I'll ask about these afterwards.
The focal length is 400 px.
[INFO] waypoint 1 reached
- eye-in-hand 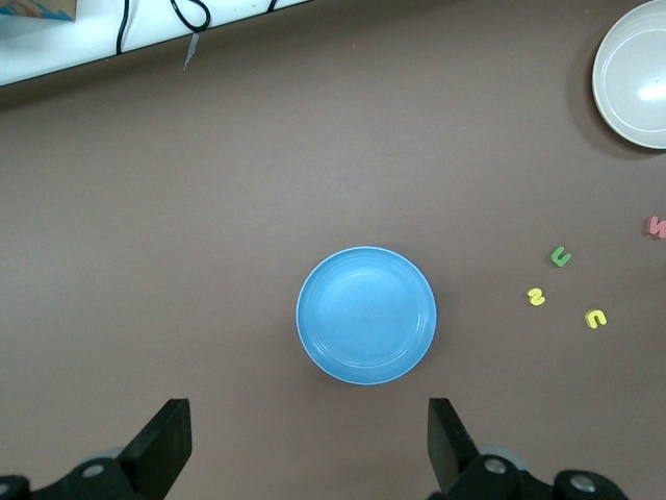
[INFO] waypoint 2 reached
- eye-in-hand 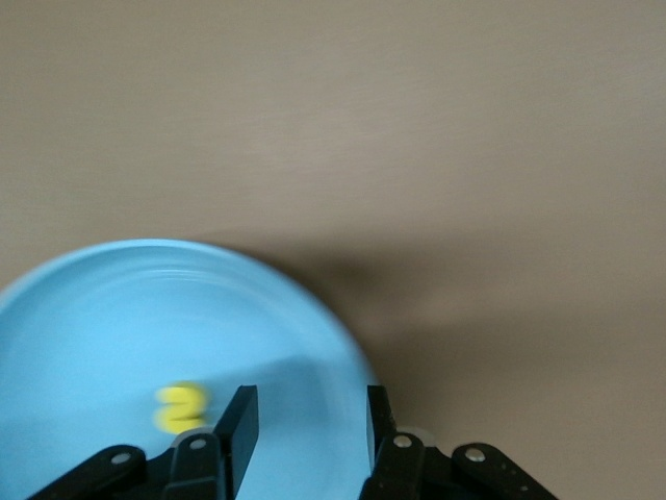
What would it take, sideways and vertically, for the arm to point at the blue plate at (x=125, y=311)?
91 mm left / 32 mm up.
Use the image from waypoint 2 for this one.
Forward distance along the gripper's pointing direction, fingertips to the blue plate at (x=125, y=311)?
32 mm.
